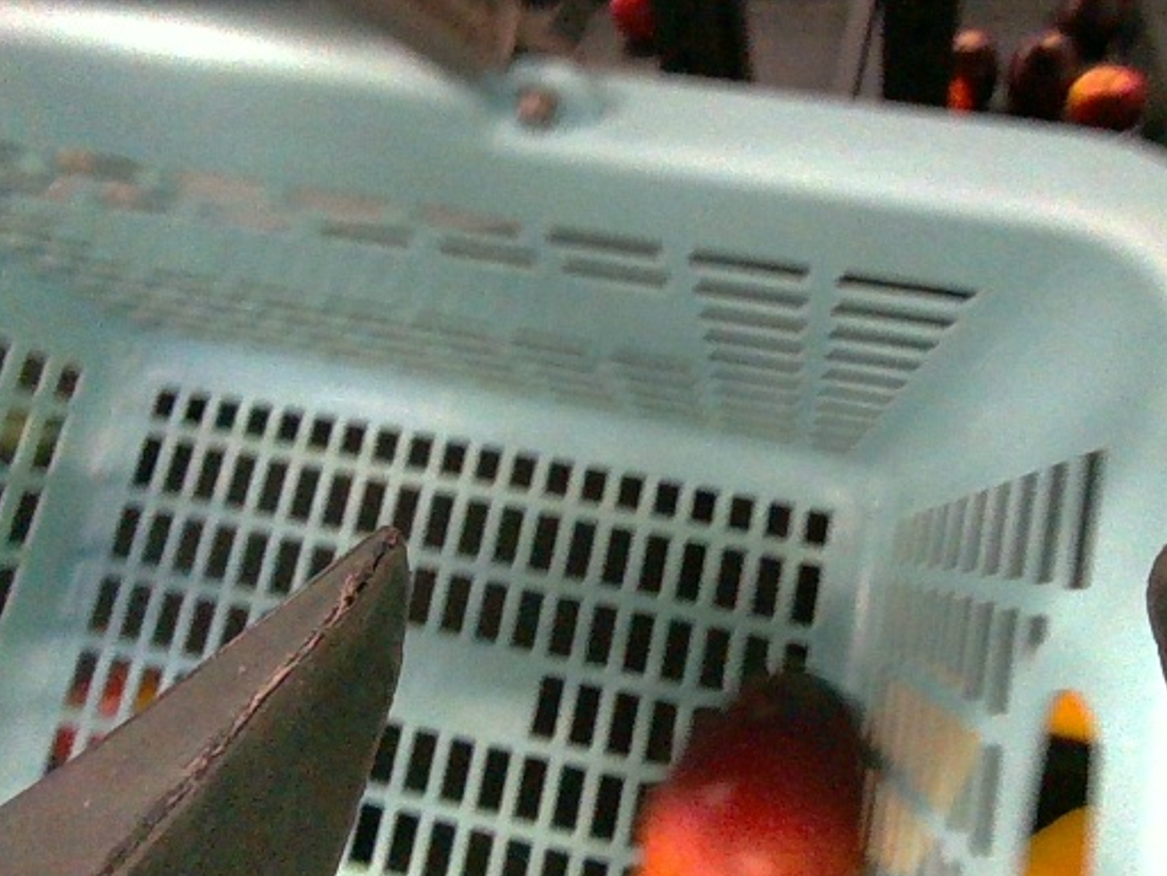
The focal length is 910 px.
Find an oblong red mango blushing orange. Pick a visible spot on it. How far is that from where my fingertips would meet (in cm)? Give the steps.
Where the fingertips would meet: pixel (775, 569), depth: about 10.0 cm
Oblong red mango blushing orange: pixel (756, 811), depth: about 26.5 cm
Forward = object depth - fingertip depth = 26.5 - 10.0 = 16.5 cm
Right of the fingertips: about 0.8 cm
Down from the fingertips: about 10.8 cm
Total distance = sqrt(forward^2 + right^2 + down^2) = sqrt(16.5^2 + 0.8^2 + 10.8^2) = 19.7 cm
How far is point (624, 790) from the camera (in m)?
0.311
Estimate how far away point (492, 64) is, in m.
0.144
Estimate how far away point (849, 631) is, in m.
0.313
